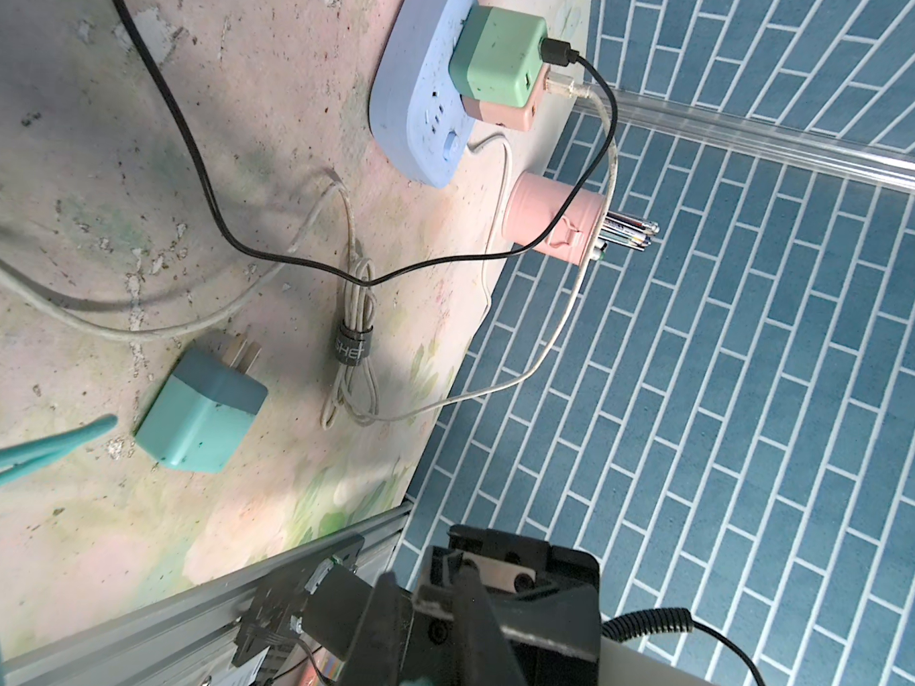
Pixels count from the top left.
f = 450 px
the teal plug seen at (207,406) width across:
4.3 cm
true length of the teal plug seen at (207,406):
6.7 cm
